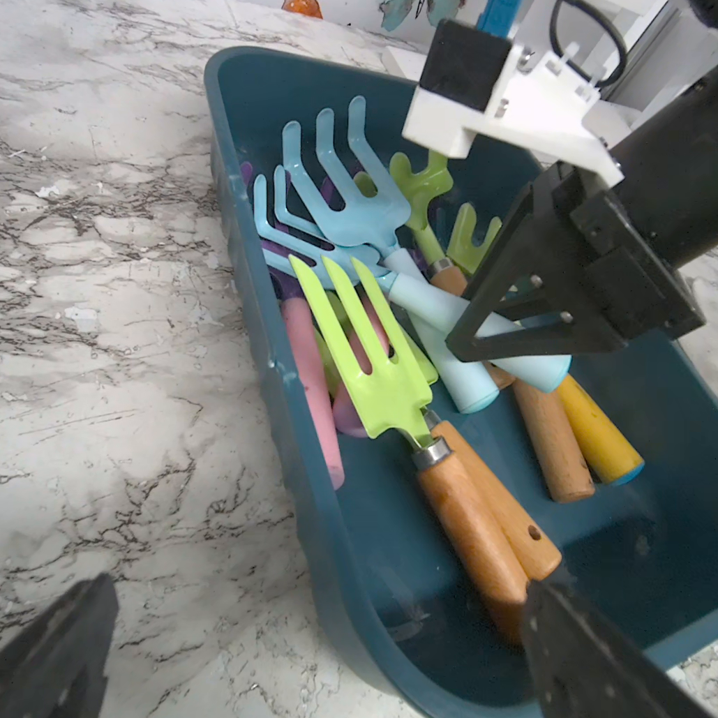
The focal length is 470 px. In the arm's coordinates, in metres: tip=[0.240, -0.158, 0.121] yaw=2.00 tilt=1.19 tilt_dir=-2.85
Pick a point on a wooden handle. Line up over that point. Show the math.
Wooden handle: pixel (569, 478)
Going straight down, the gripper lands at: (222, 669)
Offset right in the image ≈ 0.172 m
Offset up in the image ≈ 0.083 m
Image right, in the arm's axes = (cos(yaw), sin(yaw)) = (cos(2.00), sin(2.00)) = (-0.416, 0.909)
Image up, in the arm's axes = (-sin(yaw), cos(yaw)) = (-0.909, -0.416)
Move = offset right * image right + offset up * image up = 0.172 * (-0.416, 0.909) + 0.083 * (-0.909, -0.416) = (-0.147, 0.122) m
Goal = tip + move = (0.240, -0.158) + (-0.147, 0.122) = (0.093, -0.036) m
Distance to move = sqrt((-0.147)^2 + 0.122^2) = 0.191 m
Lined up already (within 0.02 m)? 0.191 >= 0.02, so no
